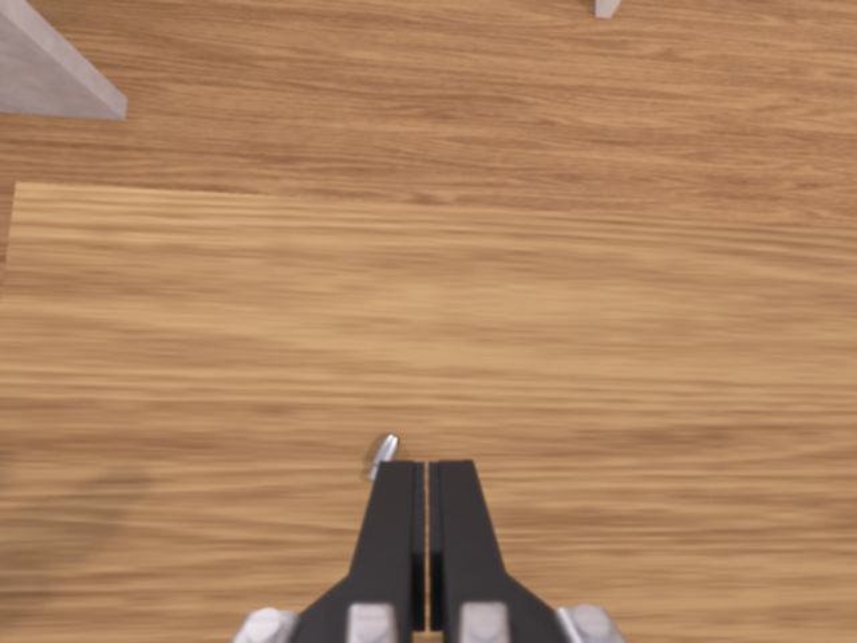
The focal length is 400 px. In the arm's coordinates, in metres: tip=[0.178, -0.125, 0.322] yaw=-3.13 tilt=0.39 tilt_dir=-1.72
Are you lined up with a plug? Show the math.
Plug: pixel (384, 452)
Spot straight below the gripper: (406, 397)
Error right in the picture ~ -0.018 m
Error up in the picture ~ -0.043 m
Picture right, in the arm's axes = (cos(yaw), sin(yaw)) = (cos(-3.13), sin(-3.13)) = (-1.000, -0.012)
Picture up, in the arm's axes = (-sin(yaw), cos(yaw)) = (0.012, -1.000)
Move = error right * picture right + error up * picture up = -0.018 * (-1.000, -0.012) + (-0.043) * (0.012, -1.000) = (0.017, 0.043) m
Target = tip + move = (0.178, -0.125) + (0.017, 0.043) = (0.195, -0.082) m
Distance to move = sqrt(0.017**2 + 0.043**2) = 0.046 m
Lined up (within 0.02 m)? 0.046 >= 0.02, so no
